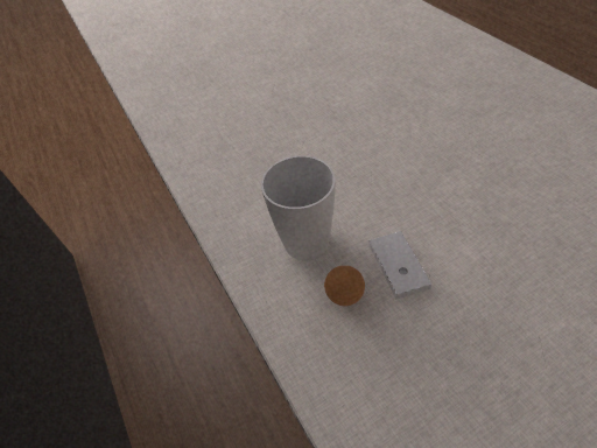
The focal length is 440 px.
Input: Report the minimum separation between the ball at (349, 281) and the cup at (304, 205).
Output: 0.032 m
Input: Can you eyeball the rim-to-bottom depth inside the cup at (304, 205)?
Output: 0.094 m
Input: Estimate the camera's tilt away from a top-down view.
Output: 40°
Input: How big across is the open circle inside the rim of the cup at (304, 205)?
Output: 0.067 m
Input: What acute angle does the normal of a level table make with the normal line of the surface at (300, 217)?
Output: 87°
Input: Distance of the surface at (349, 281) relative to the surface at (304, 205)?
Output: 0.114 m
